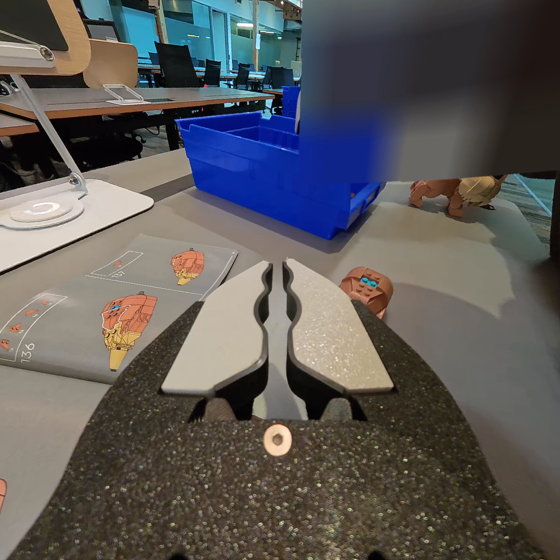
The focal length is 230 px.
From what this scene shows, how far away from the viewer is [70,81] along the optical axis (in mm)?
1717

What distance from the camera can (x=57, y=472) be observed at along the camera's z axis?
11.5 cm

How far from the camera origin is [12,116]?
1.176m

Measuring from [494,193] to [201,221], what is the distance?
0.475 m

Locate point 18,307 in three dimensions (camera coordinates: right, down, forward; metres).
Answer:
(-0.227, 0.024, 0.204)

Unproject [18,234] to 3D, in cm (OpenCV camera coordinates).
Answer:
(-30.3, -5.3, 27.3)

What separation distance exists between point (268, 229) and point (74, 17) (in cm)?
36.8

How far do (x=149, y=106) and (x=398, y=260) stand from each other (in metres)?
1.907

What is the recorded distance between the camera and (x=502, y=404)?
0.178m

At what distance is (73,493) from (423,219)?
487 mm

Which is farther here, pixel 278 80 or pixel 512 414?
pixel 278 80

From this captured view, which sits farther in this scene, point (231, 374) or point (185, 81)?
point (185, 81)

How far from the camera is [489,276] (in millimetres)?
300

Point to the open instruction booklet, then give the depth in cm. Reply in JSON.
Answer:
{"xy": [115, 303], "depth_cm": 18.7}

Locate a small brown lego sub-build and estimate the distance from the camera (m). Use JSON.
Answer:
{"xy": [367, 285], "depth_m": 0.220}

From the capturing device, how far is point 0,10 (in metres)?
0.251

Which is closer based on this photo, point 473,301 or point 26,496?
point 26,496

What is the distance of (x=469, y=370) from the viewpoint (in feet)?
0.646

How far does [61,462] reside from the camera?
11.8 cm
